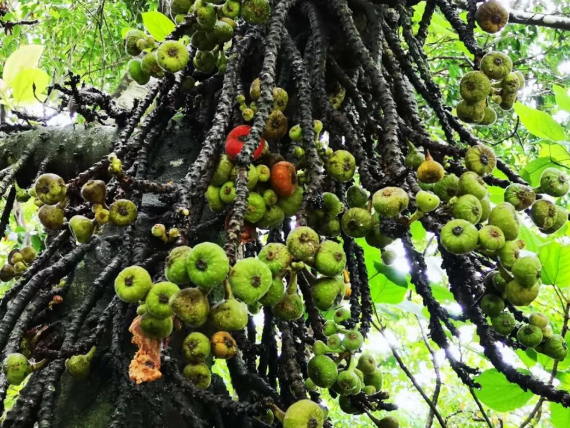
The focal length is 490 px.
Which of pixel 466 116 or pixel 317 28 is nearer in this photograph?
pixel 466 116

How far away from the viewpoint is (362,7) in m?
1.31

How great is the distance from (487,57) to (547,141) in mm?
877

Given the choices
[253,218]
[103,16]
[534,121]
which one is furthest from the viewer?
[103,16]

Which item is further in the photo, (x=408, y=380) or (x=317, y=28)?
(x=408, y=380)

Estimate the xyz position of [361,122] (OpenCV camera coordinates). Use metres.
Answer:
(0.18, -0.22, 1.16)

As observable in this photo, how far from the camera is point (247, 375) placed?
100 centimetres

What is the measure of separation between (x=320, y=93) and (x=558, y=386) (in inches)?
47.8

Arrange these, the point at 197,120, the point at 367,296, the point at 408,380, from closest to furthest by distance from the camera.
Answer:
the point at 367,296
the point at 197,120
the point at 408,380

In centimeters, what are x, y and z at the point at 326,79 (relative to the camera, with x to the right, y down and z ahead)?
(11, -35, 128)

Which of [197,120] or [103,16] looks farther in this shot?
[103,16]

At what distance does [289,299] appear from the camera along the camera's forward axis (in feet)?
2.76

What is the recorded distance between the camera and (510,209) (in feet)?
2.70

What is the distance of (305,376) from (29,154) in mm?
1041

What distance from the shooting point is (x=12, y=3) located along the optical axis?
4981 mm

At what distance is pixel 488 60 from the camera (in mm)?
956

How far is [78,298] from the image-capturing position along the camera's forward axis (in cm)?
106

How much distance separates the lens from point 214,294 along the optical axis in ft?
3.44

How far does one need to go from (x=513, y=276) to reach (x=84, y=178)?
770 millimetres

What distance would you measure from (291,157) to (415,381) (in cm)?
101

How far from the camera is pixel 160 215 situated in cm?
104

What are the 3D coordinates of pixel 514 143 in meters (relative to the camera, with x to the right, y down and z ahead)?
(2.43, -0.75, 5.18)

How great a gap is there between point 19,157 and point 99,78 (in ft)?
11.8
